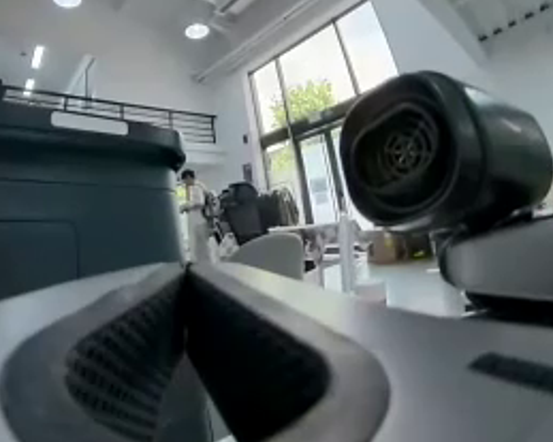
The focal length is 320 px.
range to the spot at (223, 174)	6778 mm
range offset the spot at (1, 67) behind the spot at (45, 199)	3265 mm
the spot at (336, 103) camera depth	5295 mm
